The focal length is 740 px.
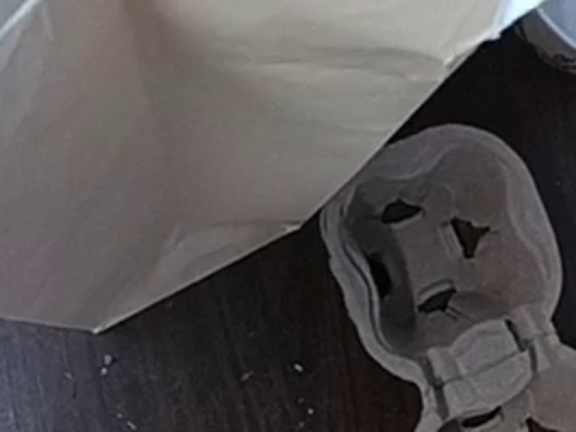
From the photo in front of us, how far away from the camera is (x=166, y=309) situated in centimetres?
34.2

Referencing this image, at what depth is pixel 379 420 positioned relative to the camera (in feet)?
1.135

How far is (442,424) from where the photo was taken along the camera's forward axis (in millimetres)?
308

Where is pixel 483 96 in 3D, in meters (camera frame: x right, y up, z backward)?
(0.103, 0.064, -0.377)

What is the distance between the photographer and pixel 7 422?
12.87 inches

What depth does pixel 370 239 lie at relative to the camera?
35.3 centimetres

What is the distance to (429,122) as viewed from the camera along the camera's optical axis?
372 millimetres

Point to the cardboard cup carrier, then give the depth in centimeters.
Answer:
(472, 344), 31.4 centimeters

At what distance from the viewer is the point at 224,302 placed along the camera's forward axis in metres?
0.346

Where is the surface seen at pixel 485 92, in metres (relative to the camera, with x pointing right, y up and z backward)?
(0.104, 0.066, -0.377)

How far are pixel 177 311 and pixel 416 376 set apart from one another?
115mm

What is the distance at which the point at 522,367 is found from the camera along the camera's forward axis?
313 mm
